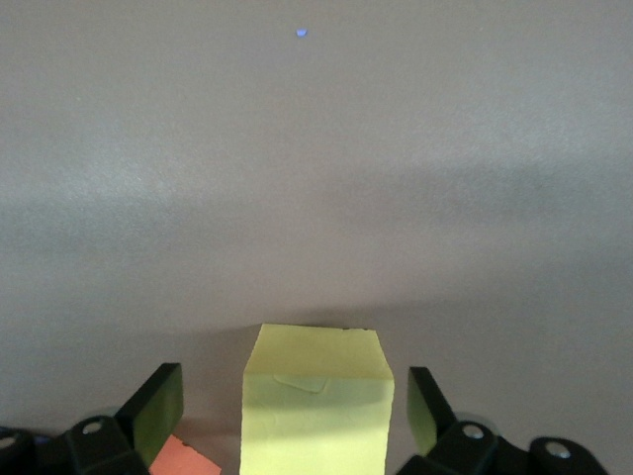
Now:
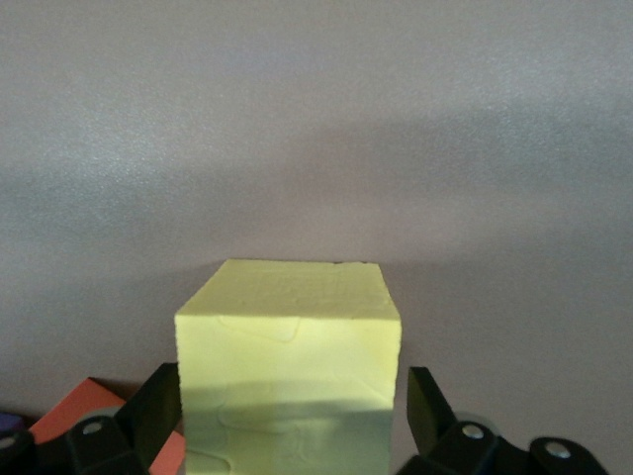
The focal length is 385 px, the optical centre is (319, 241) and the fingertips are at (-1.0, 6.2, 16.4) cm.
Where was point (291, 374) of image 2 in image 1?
[320, 418]
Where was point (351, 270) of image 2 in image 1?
[356, 336]
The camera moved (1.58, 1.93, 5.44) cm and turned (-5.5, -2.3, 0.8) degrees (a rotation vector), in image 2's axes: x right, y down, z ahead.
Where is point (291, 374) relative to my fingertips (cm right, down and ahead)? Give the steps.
In image 1: (320, 418)
Lens distortion: small
Without the rotation = (320, 418) rotated by (5.5, 2.3, -0.8) degrees = (337, 375)
Parallax in x = 337 - 291 = 46 px
Pixels from centre = 337 - 319 = 18 px
Depth = (focal length · move right - pixels from centre · move ahead) / parallax = (385 · 1.58 - 18 · 5.44) / 46 = (608.3 - 97.92) / 46 = 510.38 / 46 = 11.1 cm
Right of the camera = (x - centre x) · depth / focal length = (291 - 319) · 11.1 / 385 = -0.8 cm
Down from the camera = (y - centre y) · depth / focal length = (374 - 241) · 11.1 / 385 = 3.8 cm
Offset = (right, down, depth) - fingertips = (-0.8, 3.8, 11.1) - (-1.0, 6.2, 16.4) = (0.2, -2.4, -5.3) cm
Is that point where the fingertips would close? no
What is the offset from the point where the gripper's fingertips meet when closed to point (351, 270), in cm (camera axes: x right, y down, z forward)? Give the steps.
In image 1: (356, 336)
Lens distortion: small
Without the rotation = (356, 336) rotated by (5.5, 2.3, -0.8) degrees = (372, 297)
Parallax in y = 297 - 270 = 27 px
Pixels from centre = 297 - 241 = 56 px
Depth = (focal length · move down - pixels from centre · move ahead) / parallax = (385 · 1.93 - 56 · 5.44) / 27 = (743.05 - 304.64) / 27 = 438.41 / 27 = 16.2 cm
Right of the camera = (x - centre x) · depth / focal length = (351 - 319) · 16.2 / 385 = 1.3 cm
Down from the camera = (y - centre y) · depth / focal length = (270 - 241) · 16.2 / 385 = 1.2 cm
Offset = (right, down, depth) - fingertips = (1.3, 1.2, 16.2) - (-1.0, 6.2, 16.4) = (2.3, -5.0, -0.2) cm
Is that point where the fingertips would close? no
